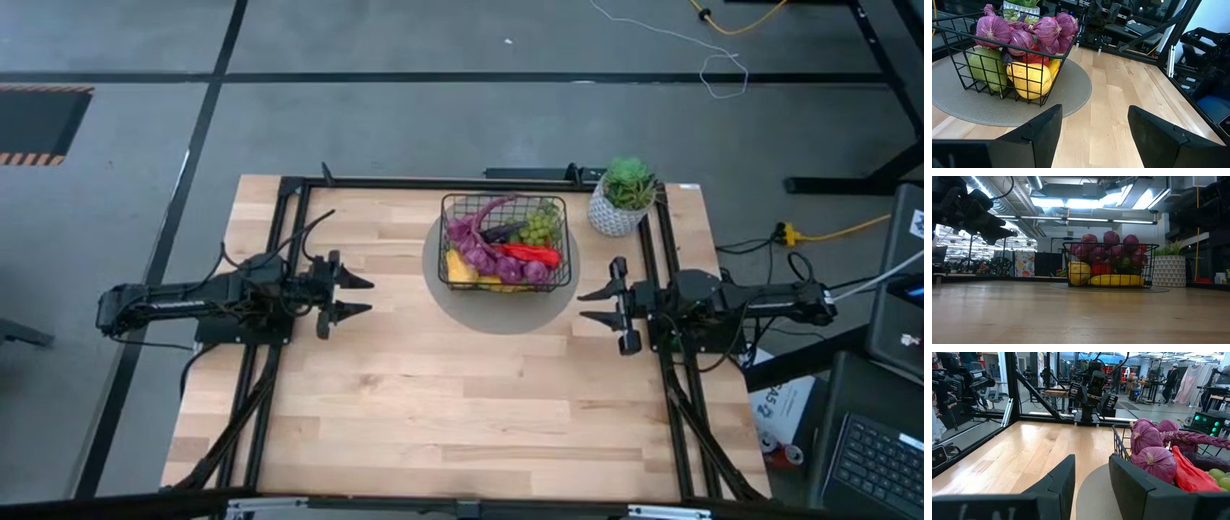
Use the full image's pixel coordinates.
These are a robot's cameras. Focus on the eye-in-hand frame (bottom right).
I need to know: is the spot at pixel x=960, y=448 nearer the camera than the red chili at x=1185, y=475 is? Return a boolean.
false
Has the spot at pixel x=1032, y=374 got more than 3000 millimeters of space between it and the camera? Return a boolean.
false
How far would I have to move to get from the spot at pixel x=1206, y=364 to the red chili at x=1185, y=475 in a straight line?
6240 millimeters
Estimate the camera's range to the spot at pixel x=1133, y=504.
75 millimeters
How far away does the spot at pixel x=1206, y=364 sit from the point where this was shot?
4623 millimeters
The spot at pixel x=960, y=448 is how far from the spot at pixel x=1083, y=475?
395 millimeters
